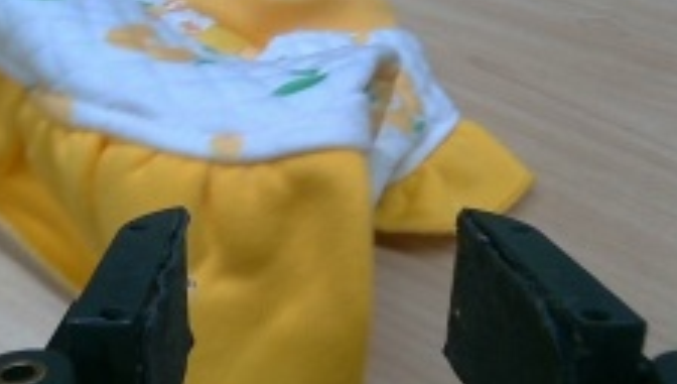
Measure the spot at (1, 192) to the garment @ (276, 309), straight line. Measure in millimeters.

111 mm

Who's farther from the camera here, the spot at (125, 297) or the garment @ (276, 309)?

the garment @ (276, 309)

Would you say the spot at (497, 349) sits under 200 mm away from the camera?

yes

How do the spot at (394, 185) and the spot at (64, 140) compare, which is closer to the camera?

the spot at (64, 140)

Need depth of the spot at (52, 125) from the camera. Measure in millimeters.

161 mm

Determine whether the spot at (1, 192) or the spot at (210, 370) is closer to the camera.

the spot at (210, 370)

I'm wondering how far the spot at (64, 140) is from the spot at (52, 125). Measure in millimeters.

7 mm

